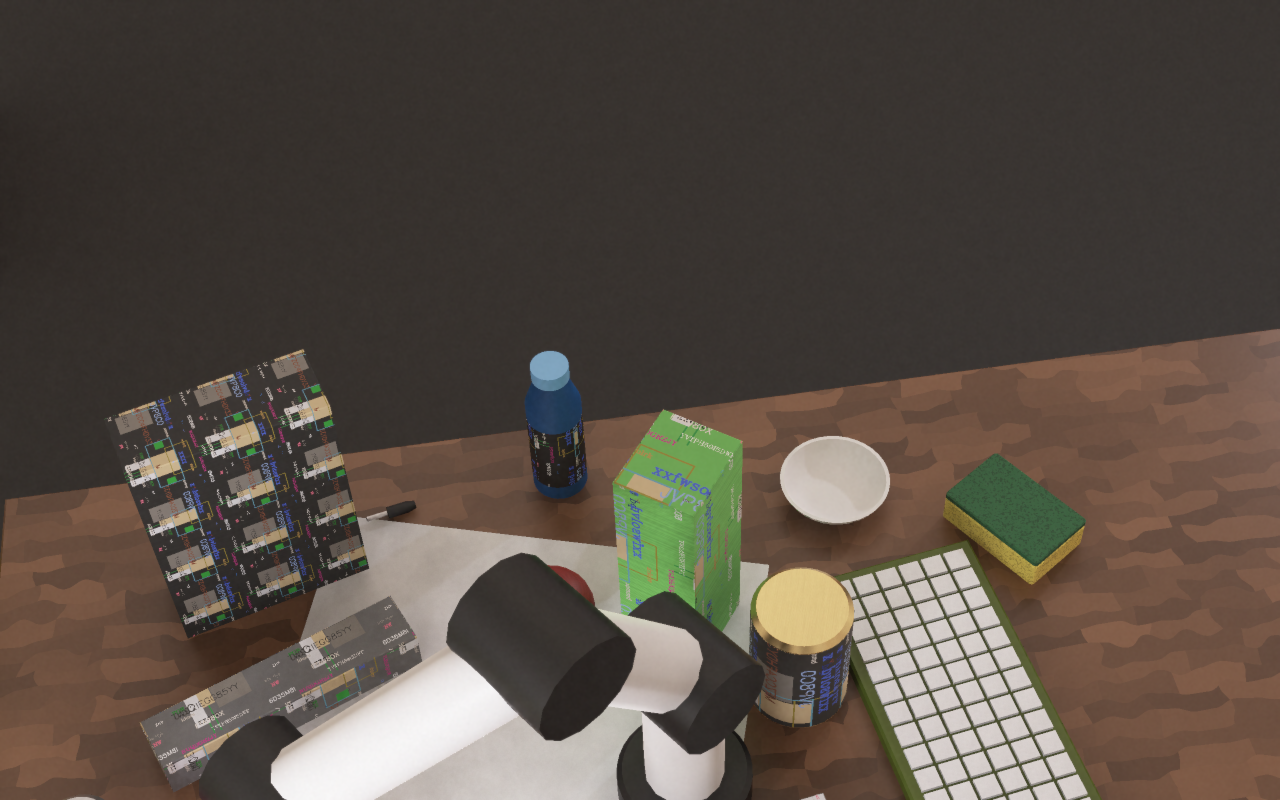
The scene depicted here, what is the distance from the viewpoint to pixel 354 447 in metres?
2.483

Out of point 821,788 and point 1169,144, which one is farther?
point 1169,144

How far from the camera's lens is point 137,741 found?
1423 millimetres

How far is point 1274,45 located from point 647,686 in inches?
85.12

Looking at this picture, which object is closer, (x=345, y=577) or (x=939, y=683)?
(x=939, y=683)

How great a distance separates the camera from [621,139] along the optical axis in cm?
284.9

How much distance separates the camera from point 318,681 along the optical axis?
1.407 meters

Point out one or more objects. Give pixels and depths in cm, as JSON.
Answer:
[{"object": "sponge", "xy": [1014, 518], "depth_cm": 149.2}, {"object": "box", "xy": [681, 518], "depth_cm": 129.8}]

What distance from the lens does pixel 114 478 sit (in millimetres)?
2462

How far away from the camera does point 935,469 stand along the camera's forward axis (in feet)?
5.134

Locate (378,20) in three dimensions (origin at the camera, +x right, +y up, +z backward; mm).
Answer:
(-420, 609, -3046)

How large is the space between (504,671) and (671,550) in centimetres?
29.6

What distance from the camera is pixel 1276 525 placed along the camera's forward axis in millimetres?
1519

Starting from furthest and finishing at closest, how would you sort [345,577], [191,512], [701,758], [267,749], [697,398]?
1. [697,398]
2. [345,577]
3. [191,512]
4. [701,758]
5. [267,749]

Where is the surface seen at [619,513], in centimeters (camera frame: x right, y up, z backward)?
(-1.4, -8.0, -133.3)

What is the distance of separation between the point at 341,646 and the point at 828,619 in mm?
369

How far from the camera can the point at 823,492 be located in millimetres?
1548

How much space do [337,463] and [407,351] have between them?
3.902 feet
